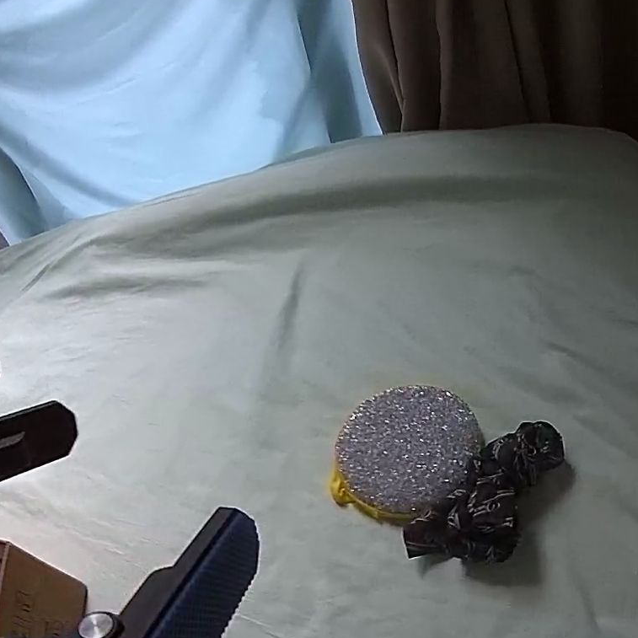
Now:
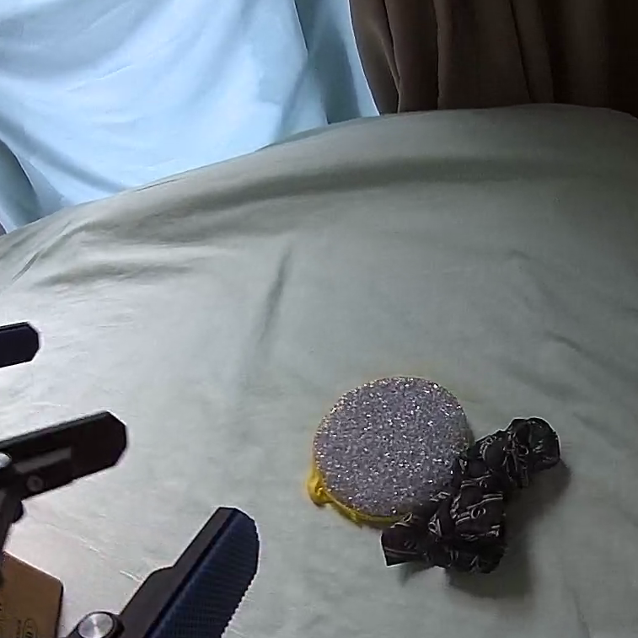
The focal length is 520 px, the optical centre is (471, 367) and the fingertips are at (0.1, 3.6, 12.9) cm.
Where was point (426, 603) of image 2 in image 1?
[444, 593]
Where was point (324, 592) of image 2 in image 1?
[348, 585]
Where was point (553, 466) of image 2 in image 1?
[558, 466]
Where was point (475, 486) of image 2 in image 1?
[489, 483]
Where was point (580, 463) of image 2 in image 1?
[583, 463]
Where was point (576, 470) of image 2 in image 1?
[580, 469]
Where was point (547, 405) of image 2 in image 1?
[551, 410]
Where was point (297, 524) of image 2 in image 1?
[320, 523]
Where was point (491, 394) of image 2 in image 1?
[499, 399]
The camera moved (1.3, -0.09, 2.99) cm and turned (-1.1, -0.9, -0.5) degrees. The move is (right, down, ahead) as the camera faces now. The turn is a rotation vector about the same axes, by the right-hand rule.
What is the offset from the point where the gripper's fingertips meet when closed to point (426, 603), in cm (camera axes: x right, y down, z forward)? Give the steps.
Same point in image 1: (444, 593)
Lens distortion: too large to triangulate
Depth ≈ 28.2 cm
Right of the camera ≈ -2.6 cm
Down from the camera ≈ 13.9 cm
Offset = (right, down, depth) − fingertips = (-2.6, 13.9, 28.2) − (0.1, 3.6, 12.9) = (-2.7, 10.3, 15.3) cm
Would the fingertips close on that exact spot? no
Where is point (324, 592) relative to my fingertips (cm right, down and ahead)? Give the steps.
Same point in image 1: (348, 585)
Lens distortion: too large to triangulate
Depth ≈ 29.2 cm
Right of the camera ≈ -9.1 cm
Down from the camera ≈ 14.0 cm
Offset = (right, down, depth) − fingertips = (-9.1, 14.0, 29.2) − (0.1, 3.6, 12.9) = (-9.2, 10.4, 16.3) cm
Would the fingertips close on that exact spot? no
